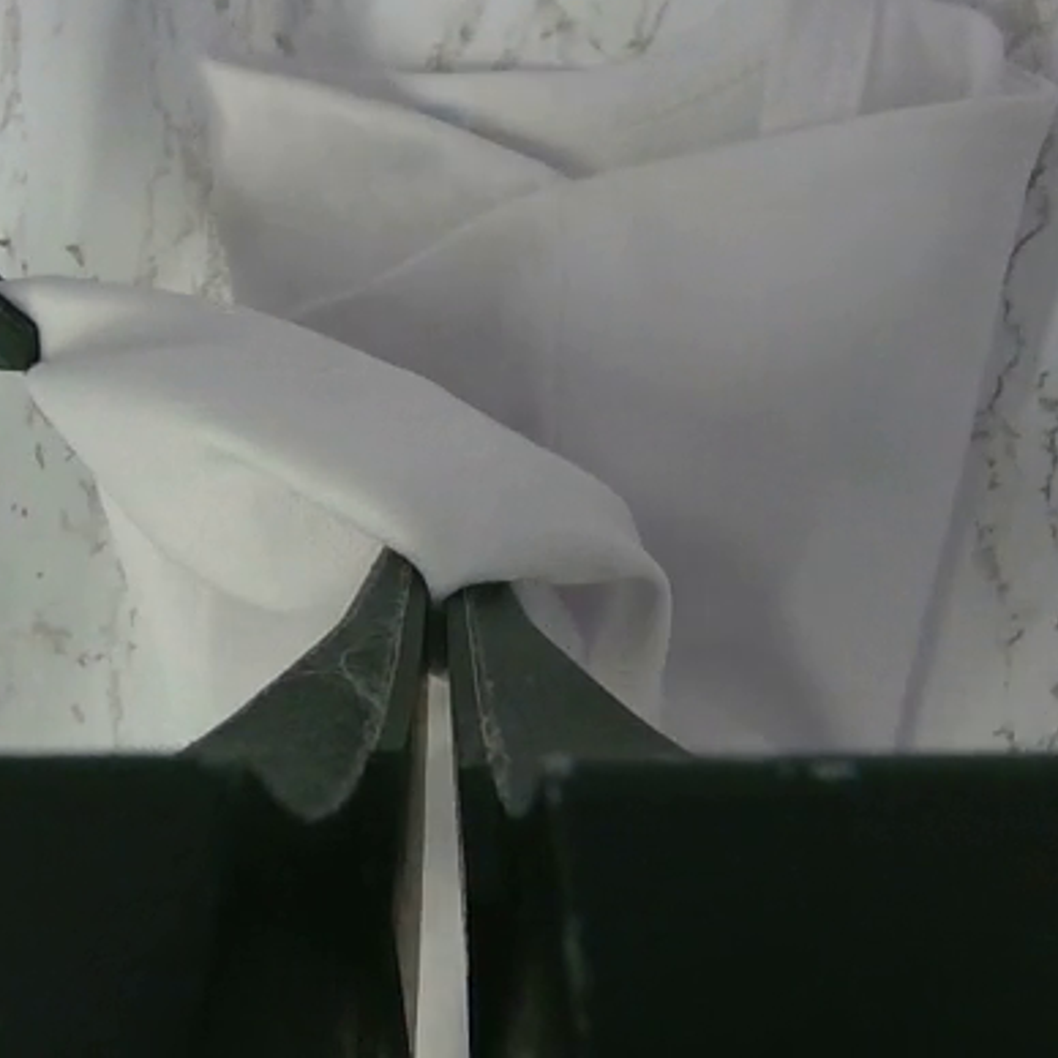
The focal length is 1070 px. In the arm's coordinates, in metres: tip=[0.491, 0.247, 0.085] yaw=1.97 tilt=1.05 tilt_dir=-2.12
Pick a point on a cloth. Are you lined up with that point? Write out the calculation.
Cloth: at (625, 342)
Where the gripper would land if it went straight down: (707, 500)
Offset right in the picture: about -0.018 m
Offset up in the picture: about 0.029 m
Picture right, in the arm's axes = (cos(yaw), sin(yaw)) = (cos(1.97), sin(1.97)) = (-0.389, 0.921)
Picture up, in the arm's axes = (-sin(yaw), cos(yaw)) = (-0.921, -0.389)
Move = offset right * picture right + offset up * picture up = -0.018 * (-0.389, 0.921) + 0.029 * (-0.921, -0.389) = (-0.020, -0.028) m
New position = tip + move = (0.491, 0.247) + (-0.020, -0.028) = (0.471, 0.219) m
Distance to move = sqrt((-0.020)^2 + (-0.028)^2) = 0.034 m
Lined up (within 0.02 m)? 0.034 >= 0.02, so no
